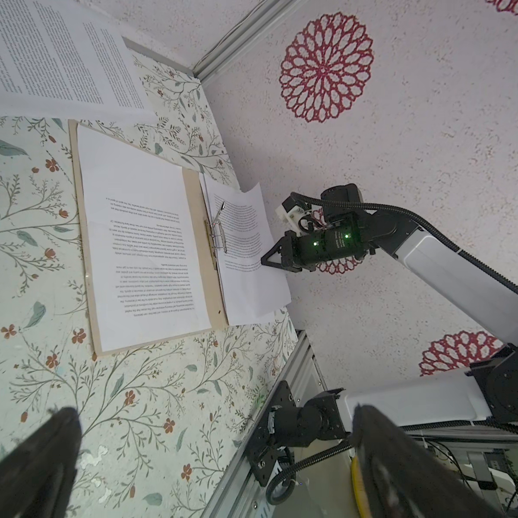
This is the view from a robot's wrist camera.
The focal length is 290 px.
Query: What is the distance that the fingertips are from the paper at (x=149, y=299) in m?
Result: About 0.345 m from the paper at (x=149, y=299).
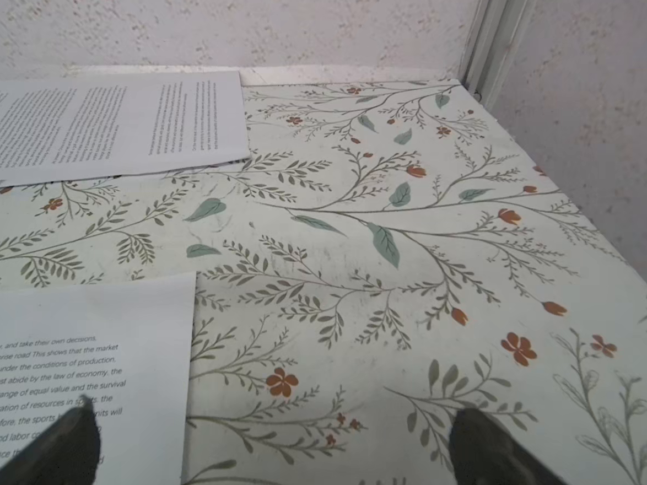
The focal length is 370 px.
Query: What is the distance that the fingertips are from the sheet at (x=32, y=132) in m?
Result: About 0.371 m from the sheet at (x=32, y=132).
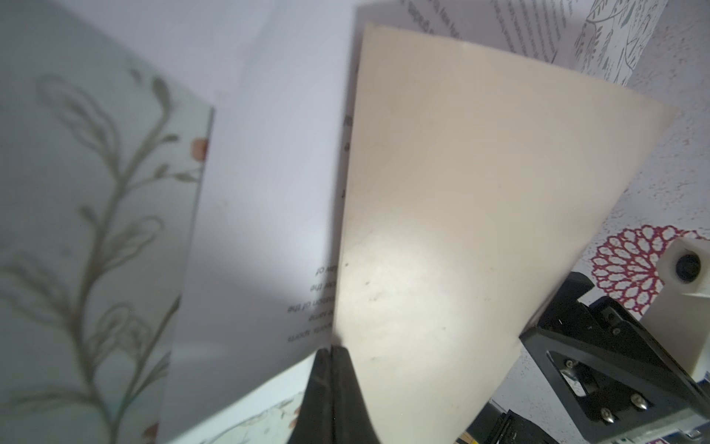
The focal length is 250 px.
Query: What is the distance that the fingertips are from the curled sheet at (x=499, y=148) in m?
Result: About 0.099 m from the curled sheet.
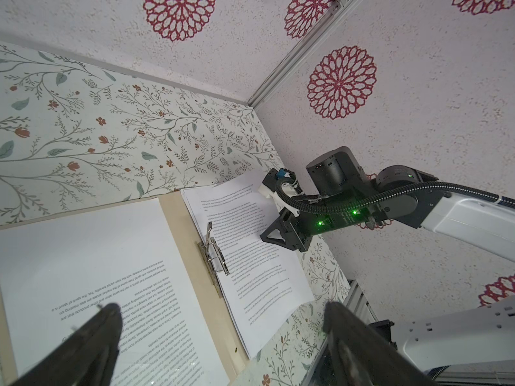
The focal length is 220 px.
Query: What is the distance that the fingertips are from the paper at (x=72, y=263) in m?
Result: About 0.270 m from the paper at (x=72, y=263).
